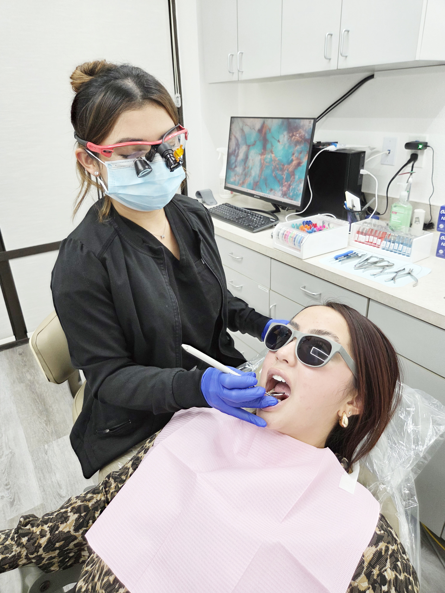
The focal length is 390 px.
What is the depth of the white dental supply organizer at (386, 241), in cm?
142.7
